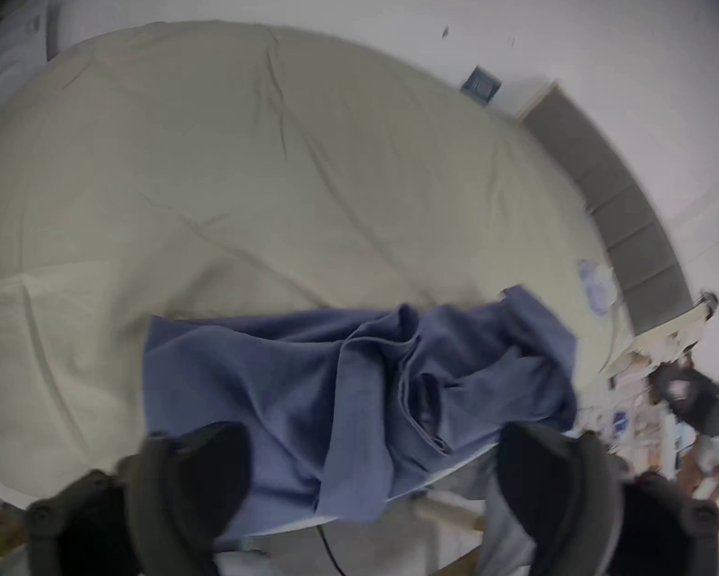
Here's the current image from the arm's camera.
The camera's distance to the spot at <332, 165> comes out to 33.0cm.
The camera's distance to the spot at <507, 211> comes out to 55.1cm.
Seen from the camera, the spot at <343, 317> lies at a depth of 22.5cm.
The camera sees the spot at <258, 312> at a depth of 20.8cm.
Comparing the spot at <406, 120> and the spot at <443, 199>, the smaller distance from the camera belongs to the spot at <443, 199>.
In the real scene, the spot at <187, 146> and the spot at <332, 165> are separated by 19.0cm, point to point.
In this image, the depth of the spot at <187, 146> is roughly 24.3cm.
